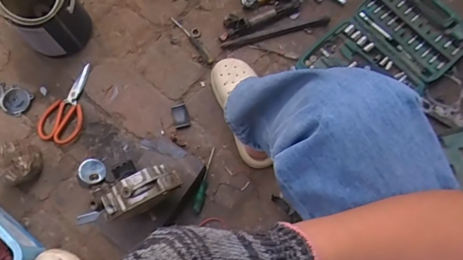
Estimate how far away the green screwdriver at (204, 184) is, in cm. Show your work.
Edge pixels: (212, 147), (196, 213)
True size across the view ≈ 14.8 cm
Size in pixels = √((212 − 196)² + (213 − 147)²) = 68 px
Focal length ≈ 370 px
Depth = focal length × true size / size in pixels = 370 × 14.8 / 68 = 80.5 cm
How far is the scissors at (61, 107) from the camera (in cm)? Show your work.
Edge pixels: (91, 67), (37, 129)
True size across the view ≈ 19.0 cm
Size in pixels = √((91 − 37)² + (129 − 67)²) = 82 px
Depth = focal length × true size / size in pixels = 370 × 19.0 / 82 = 85.7 cm
